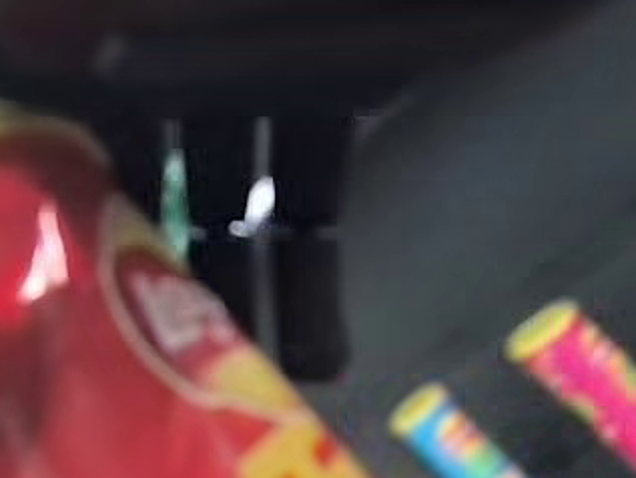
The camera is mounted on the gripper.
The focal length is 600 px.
i need the depth for pixel (165,125)

10.4cm.

how far apart pixel (81,372) and pixel (165,125)

5.0cm.

Find out if pixel (502,171) is farther than 160cm from the camera

Nope.

which one closer to camera, pixel (358,169) or pixel (81,372)?

Pixel (81,372).

Camera distance of pixel (117,418)?

7.0cm.

Give the depth of pixel (183,388) relative to the camera.

7.5cm.

